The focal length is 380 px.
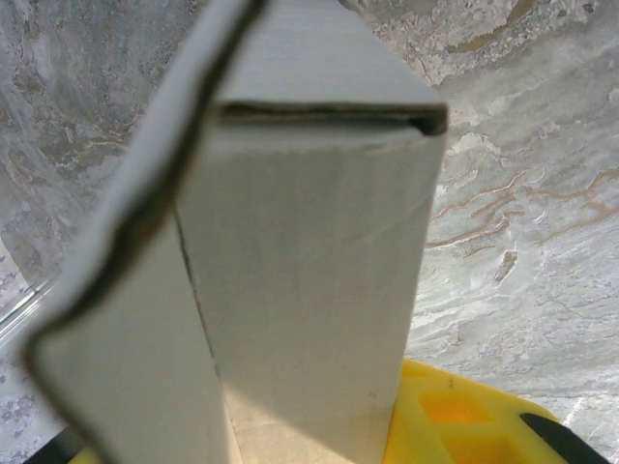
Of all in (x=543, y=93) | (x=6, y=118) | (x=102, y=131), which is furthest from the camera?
(x=6, y=118)

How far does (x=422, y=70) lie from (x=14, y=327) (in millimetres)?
828

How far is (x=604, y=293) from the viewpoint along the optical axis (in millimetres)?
180

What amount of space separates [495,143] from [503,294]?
9.4 cm

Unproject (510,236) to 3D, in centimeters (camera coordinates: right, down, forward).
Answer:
(9.7, 0.2, 18.2)

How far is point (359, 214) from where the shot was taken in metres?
0.049

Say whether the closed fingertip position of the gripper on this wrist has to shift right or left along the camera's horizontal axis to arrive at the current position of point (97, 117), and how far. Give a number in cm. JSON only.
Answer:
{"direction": "left", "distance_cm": 15.2}

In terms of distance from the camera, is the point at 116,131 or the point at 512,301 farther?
the point at 116,131

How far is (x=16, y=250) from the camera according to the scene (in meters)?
0.582

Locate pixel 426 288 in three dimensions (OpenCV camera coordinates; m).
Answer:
(0.071, 0.035, 0.233)

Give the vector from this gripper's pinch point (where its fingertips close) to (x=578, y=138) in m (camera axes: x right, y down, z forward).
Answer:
(0.100, -0.071, 0.048)

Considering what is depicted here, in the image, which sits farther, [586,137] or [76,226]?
[76,226]

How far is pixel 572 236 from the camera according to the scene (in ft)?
0.551

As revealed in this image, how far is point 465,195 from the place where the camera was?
0.585 feet

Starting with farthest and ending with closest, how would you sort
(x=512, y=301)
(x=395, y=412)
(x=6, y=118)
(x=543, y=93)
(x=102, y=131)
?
1. (x=6, y=118)
2. (x=102, y=131)
3. (x=512, y=301)
4. (x=543, y=93)
5. (x=395, y=412)

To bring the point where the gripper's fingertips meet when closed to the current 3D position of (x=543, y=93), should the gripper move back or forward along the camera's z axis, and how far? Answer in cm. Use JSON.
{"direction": "forward", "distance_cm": 4.3}

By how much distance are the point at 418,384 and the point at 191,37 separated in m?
0.179

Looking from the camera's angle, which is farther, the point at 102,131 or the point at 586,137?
the point at 102,131

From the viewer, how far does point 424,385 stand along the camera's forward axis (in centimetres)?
7.4

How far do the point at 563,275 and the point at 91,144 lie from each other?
1.065 feet

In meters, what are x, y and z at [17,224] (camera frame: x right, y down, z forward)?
(-0.390, -0.010, 0.498)

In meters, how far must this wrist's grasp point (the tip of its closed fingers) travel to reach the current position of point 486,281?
0.149

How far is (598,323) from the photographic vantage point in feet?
0.634

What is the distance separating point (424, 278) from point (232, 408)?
18.2cm

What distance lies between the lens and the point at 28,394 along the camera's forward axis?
0.642 meters

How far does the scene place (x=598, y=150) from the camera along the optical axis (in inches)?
5.53

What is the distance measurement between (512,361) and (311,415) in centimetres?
22.4
